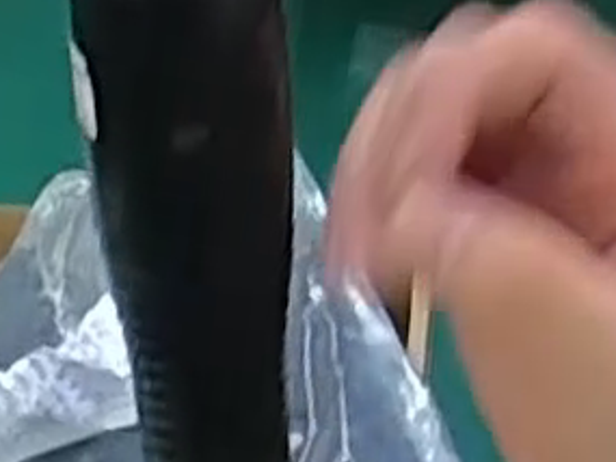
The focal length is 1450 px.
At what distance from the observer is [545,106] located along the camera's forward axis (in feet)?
0.847

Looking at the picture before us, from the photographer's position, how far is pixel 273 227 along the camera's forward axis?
1.013 ft

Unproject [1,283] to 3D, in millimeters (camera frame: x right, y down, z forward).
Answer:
(-100, 17, 480)

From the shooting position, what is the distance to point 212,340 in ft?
1.050

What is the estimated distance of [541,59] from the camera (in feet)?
0.848

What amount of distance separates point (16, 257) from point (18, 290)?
15 mm

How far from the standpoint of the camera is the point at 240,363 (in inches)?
12.86

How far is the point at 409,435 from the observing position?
1.405 ft

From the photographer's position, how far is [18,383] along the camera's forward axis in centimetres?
39.7

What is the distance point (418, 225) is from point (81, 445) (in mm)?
195

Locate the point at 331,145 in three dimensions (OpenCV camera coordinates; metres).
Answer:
(0.015, -0.054, 0.920)

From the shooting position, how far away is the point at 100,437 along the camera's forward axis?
1.359 feet

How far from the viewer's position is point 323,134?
916 mm

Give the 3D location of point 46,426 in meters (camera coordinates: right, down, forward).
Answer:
(-0.072, 0.054, 0.404)
